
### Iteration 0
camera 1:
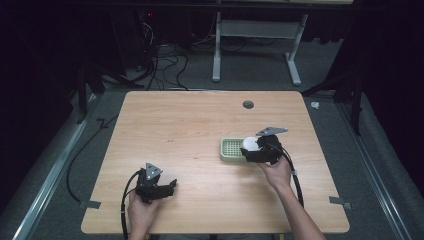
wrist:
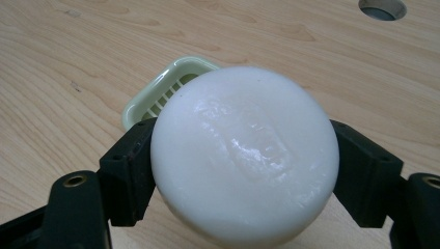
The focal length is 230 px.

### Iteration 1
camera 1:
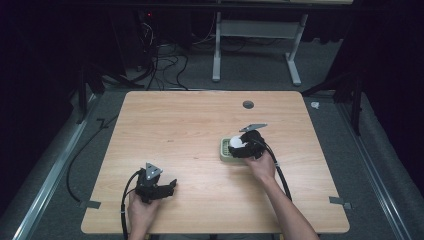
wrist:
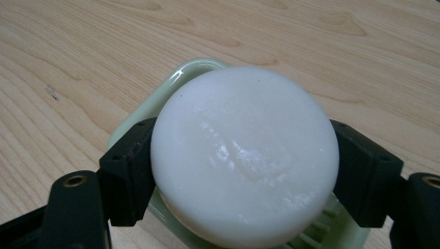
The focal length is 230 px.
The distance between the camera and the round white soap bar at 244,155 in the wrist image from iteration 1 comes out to 0.07 metres.
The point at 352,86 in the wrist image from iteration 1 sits 0.16 metres from the camera.
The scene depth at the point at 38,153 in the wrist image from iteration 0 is 0.19 metres.
